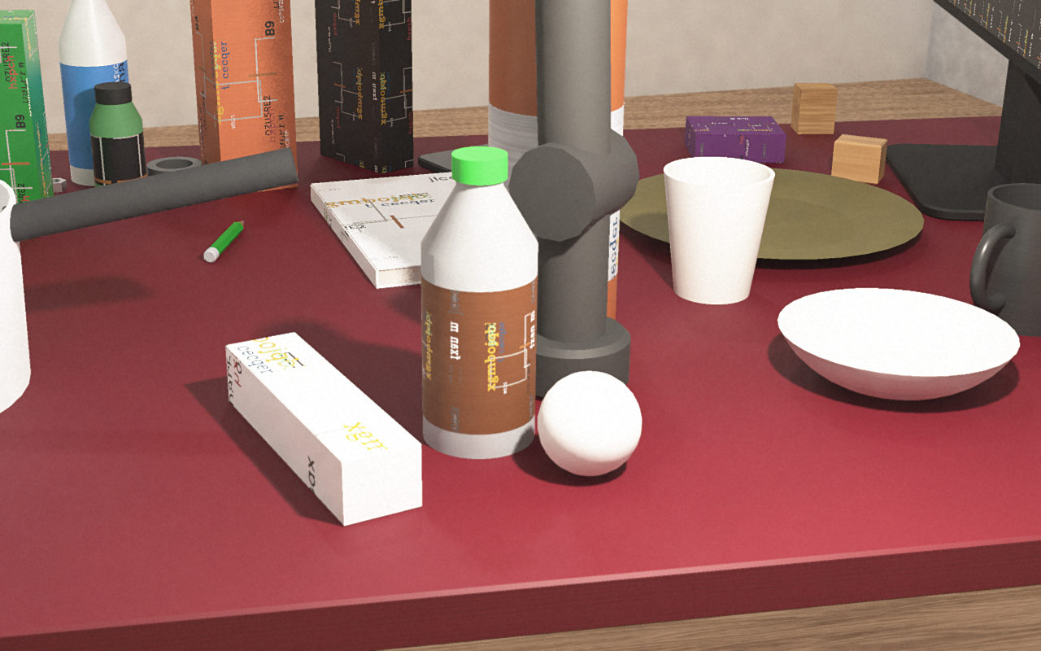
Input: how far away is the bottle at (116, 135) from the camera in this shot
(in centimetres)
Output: 126 cm
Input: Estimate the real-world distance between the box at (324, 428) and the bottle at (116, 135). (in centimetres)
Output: 57 cm
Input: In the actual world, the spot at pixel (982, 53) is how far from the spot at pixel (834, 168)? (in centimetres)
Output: 387 cm
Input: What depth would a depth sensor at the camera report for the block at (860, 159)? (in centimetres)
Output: 136 cm
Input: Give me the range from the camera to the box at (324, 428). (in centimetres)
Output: 79 cm
